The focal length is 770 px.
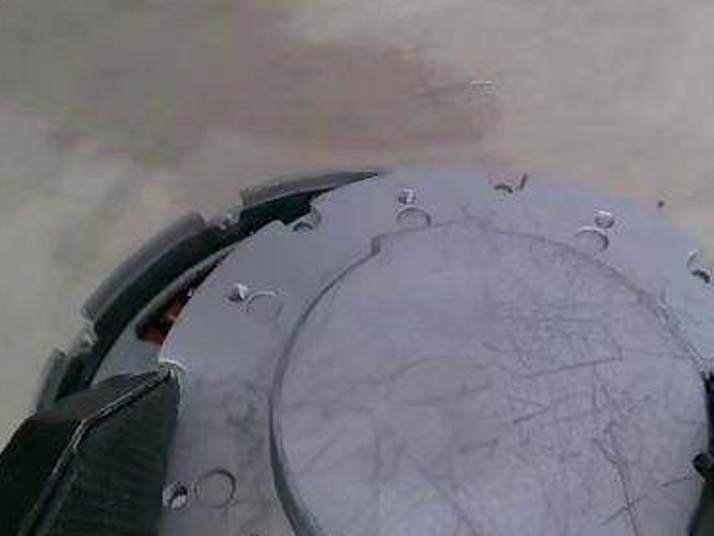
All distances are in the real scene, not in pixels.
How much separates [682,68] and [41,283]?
0.530 feet

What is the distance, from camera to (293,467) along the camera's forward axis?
88mm

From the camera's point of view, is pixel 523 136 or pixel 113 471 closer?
pixel 113 471

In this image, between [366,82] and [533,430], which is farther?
[366,82]

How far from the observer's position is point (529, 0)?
212 millimetres

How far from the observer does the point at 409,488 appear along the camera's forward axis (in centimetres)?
8.7

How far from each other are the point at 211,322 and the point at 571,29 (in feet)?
0.464

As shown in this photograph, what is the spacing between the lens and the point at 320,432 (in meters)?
0.091

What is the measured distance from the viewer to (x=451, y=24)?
0.695 ft

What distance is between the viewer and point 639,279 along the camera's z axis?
10.9cm

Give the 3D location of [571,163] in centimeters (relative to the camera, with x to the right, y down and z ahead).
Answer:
(4.9, -2.4, 17.7)

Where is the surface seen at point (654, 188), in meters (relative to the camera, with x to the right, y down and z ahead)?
(0.066, -0.017, 0.168)

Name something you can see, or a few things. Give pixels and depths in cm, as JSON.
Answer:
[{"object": "silvery lid", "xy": [475, 446], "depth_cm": 9.0}]

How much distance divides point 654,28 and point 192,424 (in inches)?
6.36

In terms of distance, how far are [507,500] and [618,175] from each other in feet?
0.351

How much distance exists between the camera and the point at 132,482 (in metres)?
0.081

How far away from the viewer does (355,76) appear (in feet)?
0.671
